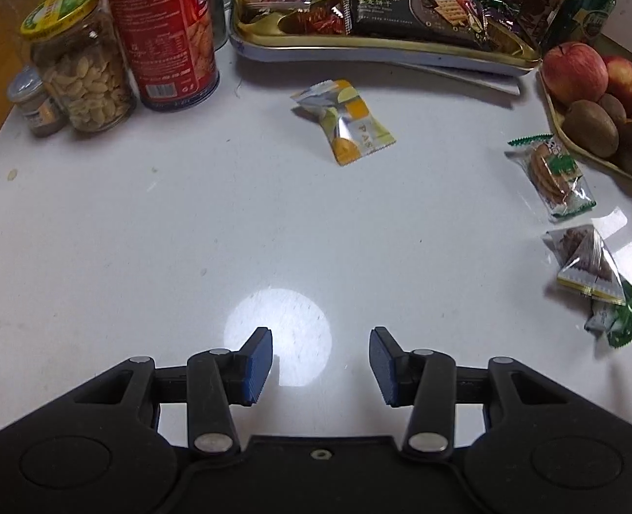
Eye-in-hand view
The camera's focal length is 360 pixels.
Who is nearer to the camera, point (22, 375) or point (24, 150)? Answer in a sentence.
It looks like point (22, 375) is nearer.

Please report the distance between the lens and point (451, 225). (Unit: cm) Tell me briefly.
25.1 centimetres from the camera.

What's the length of the vector from point (451, 225) to point (227, 27)? (Unit: cm) Answer in a sentence.
It's about 28.4 centimetres.

Relative to the camera, is point (95, 90) nearer than point (227, 27)? (Y/N)
Y

